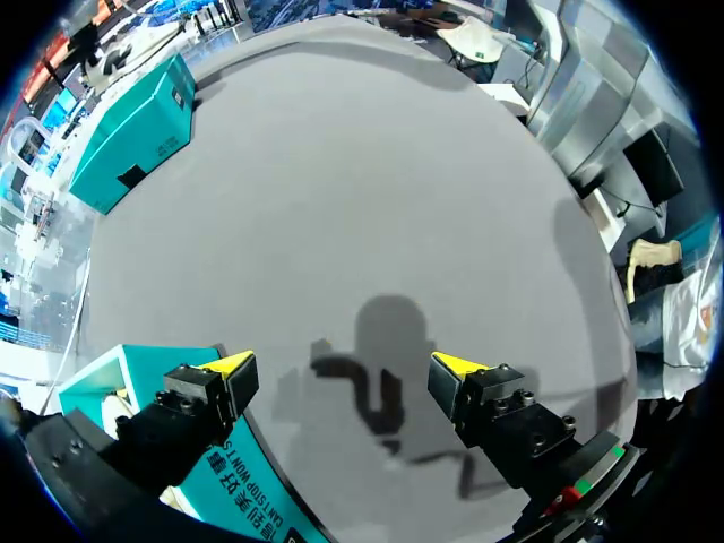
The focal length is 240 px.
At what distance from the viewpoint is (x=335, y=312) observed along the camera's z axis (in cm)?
24.8

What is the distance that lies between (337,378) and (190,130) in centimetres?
54.1

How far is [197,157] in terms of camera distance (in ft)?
1.073

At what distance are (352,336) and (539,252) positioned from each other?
0.881 ft

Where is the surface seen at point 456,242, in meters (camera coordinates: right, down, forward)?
(0.119, -0.033, 0.263)

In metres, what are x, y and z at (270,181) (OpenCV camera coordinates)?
(-0.115, -0.122, 0.298)

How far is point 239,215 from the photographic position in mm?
286

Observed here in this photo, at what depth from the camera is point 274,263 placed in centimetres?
26.6

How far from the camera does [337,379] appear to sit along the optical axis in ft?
0.750

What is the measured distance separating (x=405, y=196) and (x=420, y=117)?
17.0 centimetres

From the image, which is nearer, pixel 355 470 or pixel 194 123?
pixel 355 470

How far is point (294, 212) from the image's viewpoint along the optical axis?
28.2 cm

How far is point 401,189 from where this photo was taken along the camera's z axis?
285 mm

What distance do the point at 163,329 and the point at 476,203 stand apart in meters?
0.460

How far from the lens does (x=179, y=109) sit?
0.303 metres

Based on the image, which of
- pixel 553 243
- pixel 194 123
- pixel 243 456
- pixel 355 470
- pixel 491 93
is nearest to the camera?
pixel 243 456

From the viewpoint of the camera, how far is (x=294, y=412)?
0.220m

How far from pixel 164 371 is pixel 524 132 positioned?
24.36 inches

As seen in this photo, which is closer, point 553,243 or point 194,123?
point 553,243

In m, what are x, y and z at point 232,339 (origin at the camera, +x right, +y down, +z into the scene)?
(-0.141, 0.080, 0.243)

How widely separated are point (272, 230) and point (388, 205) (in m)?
0.144

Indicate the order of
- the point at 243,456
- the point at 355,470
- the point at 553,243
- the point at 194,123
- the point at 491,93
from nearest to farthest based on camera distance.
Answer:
the point at 243,456
the point at 355,470
the point at 553,243
the point at 194,123
the point at 491,93

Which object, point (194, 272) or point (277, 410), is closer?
point (277, 410)
